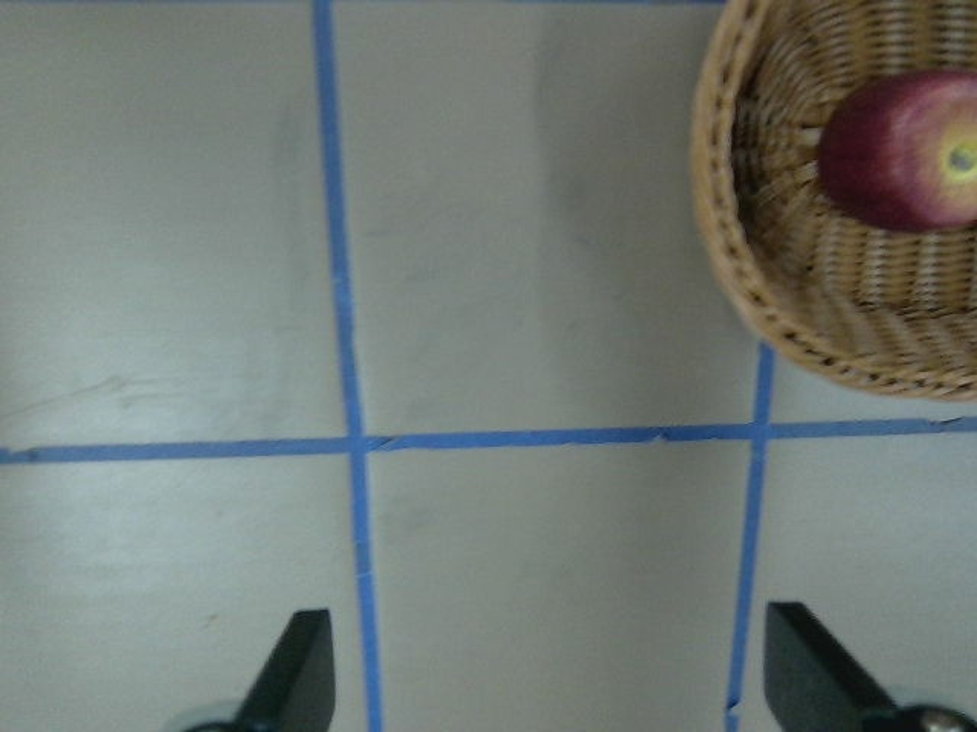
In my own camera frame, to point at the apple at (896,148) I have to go up.
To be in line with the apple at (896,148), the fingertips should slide 16.7cm right.
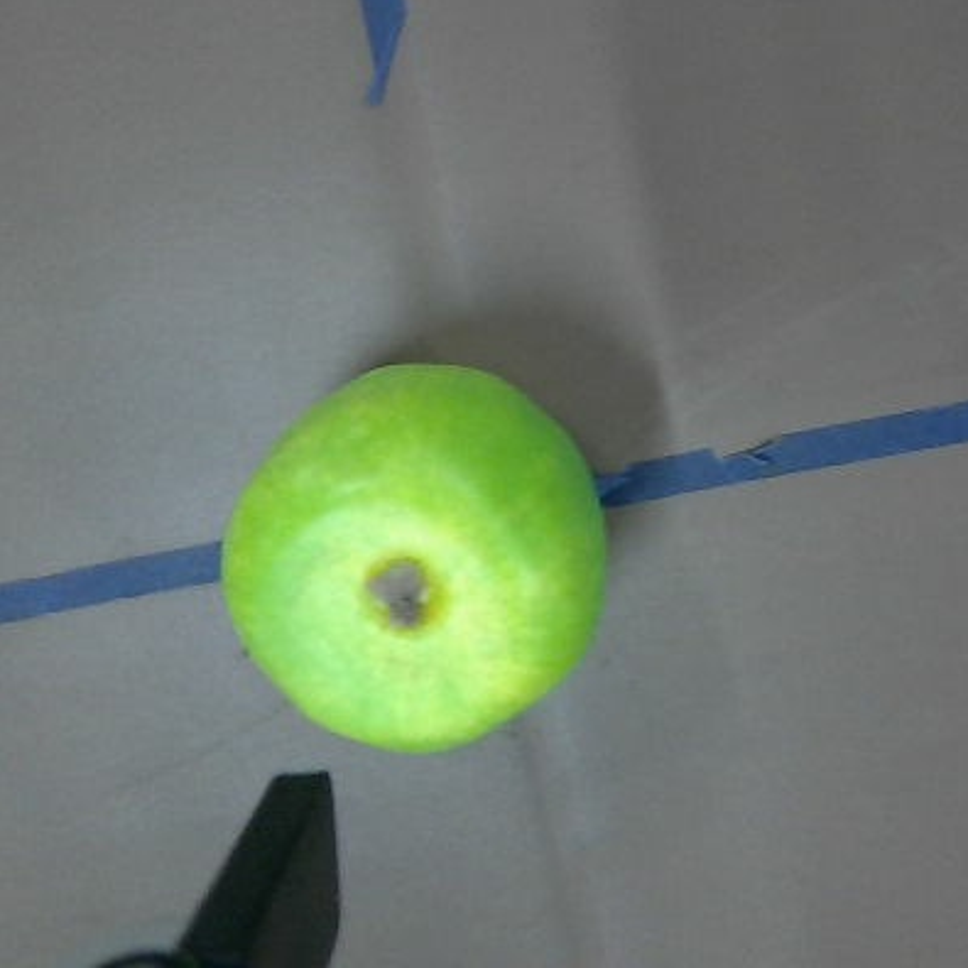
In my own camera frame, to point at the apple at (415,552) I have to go up.
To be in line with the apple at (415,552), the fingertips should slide 4.5cm left.
